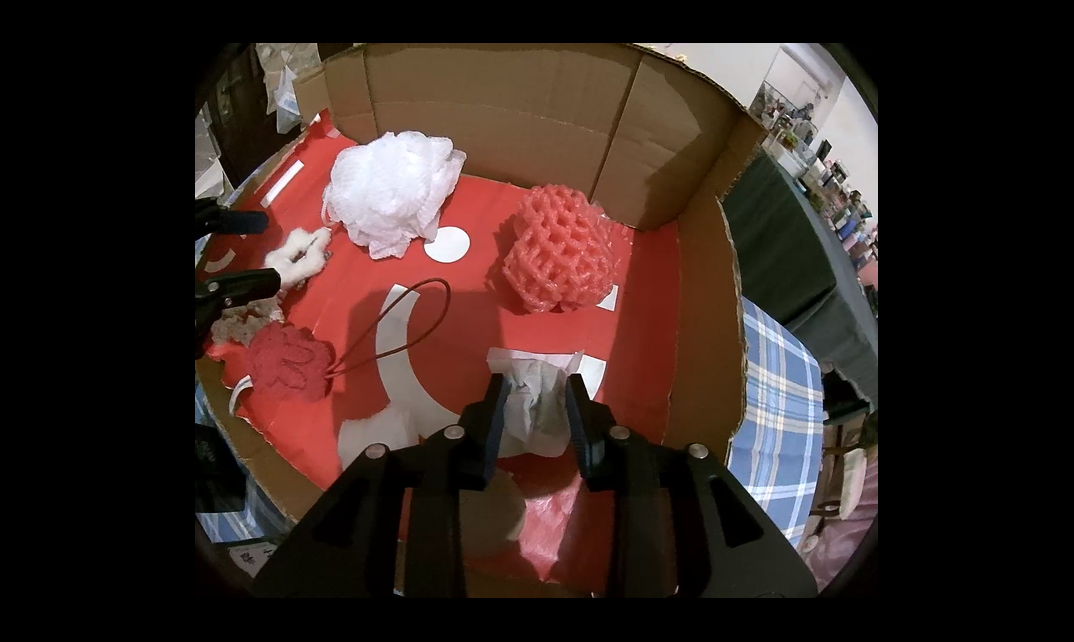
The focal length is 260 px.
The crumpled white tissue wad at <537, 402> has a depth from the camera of 11 centimeters.
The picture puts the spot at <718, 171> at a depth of 12 centimeters.
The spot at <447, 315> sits 15 centimeters from the camera.
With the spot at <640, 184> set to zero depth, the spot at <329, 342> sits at -3 centimeters.
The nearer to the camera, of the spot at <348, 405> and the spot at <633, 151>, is the spot at <348, 405>.
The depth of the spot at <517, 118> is 15 centimeters.
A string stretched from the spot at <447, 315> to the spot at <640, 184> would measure 16 centimeters.
